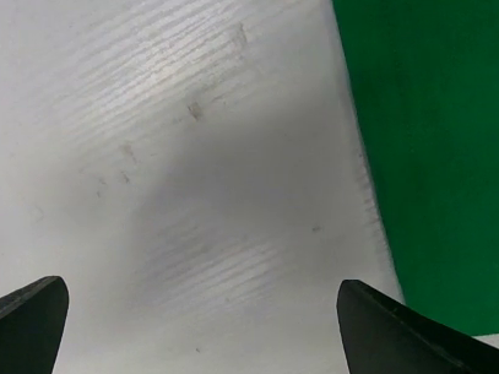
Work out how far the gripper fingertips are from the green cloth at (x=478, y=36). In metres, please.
Something like 0.119 m.
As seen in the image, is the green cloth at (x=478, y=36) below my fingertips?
No.
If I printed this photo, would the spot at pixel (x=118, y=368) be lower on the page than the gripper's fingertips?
Yes.
